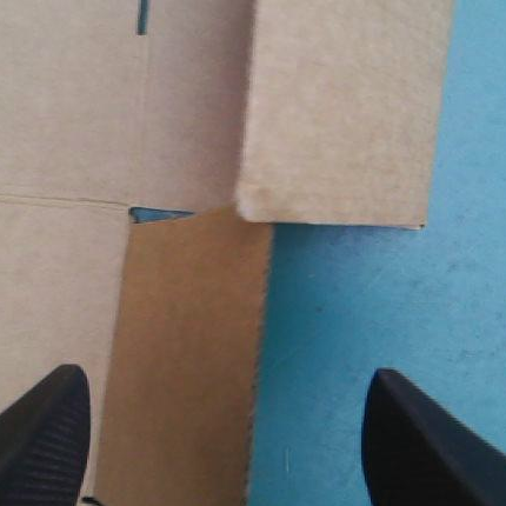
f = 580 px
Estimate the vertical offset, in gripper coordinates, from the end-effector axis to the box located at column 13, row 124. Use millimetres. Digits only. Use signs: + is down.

-42

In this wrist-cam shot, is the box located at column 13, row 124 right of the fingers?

no

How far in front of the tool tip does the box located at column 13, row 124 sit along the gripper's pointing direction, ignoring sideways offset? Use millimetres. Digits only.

116

